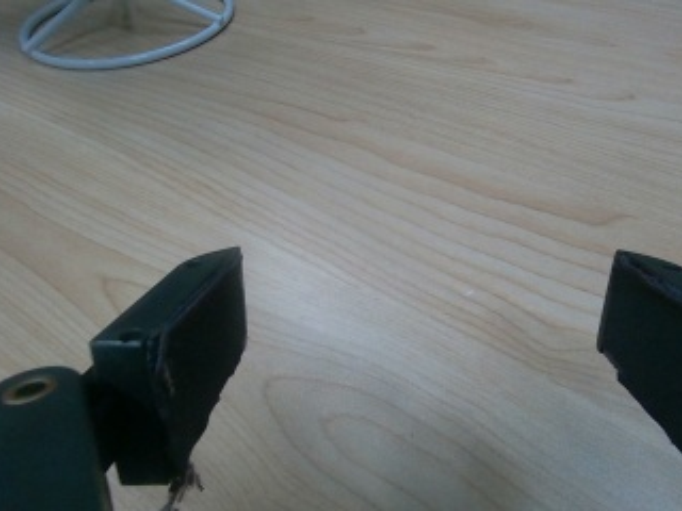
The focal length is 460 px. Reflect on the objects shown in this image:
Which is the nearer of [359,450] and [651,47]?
[359,450]

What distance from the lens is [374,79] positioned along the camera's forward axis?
10.14 inches

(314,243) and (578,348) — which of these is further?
(314,243)

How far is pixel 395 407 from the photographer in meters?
0.131

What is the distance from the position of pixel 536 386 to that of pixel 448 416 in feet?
0.091

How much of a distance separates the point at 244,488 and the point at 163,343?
0.071 meters

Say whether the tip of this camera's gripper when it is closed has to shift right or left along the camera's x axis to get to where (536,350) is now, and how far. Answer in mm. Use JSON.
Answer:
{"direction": "right", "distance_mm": 43}

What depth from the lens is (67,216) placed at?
7.76 inches

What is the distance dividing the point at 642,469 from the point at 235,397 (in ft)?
0.367

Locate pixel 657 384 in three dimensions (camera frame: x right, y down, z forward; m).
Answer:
(0.055, 0.022, 0.076)

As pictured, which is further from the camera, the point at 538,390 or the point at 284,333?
the point at 284,333

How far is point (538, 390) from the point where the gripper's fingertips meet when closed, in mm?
55

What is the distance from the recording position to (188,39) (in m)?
0.293

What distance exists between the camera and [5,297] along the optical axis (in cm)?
17.0

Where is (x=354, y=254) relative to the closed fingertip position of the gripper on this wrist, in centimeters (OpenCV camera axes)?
(-1.2, -0.7, 6.0)

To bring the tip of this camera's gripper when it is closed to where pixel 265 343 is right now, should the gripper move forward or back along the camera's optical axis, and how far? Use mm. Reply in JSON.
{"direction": "forward", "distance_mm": 37}

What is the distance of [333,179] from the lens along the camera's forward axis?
0.201m

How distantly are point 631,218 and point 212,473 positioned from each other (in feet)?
0.563

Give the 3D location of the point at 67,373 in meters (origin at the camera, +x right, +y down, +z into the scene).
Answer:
(-0.038, 0.016, 0.067)

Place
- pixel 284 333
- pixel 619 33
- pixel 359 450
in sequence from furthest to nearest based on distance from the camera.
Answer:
pixel 619 33 → pixel 284 333 → pixel 359 450

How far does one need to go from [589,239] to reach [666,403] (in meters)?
0.106

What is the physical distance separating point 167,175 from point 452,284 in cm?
13.4

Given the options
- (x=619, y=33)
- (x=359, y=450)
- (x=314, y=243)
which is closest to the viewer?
(x=359, y=450)

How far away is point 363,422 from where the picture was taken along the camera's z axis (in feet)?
0.423

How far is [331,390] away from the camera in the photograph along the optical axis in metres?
0.136

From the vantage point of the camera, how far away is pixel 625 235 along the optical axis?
16.8cm

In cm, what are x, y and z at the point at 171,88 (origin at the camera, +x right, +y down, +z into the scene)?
(-9.3, -9.3, 26.4)
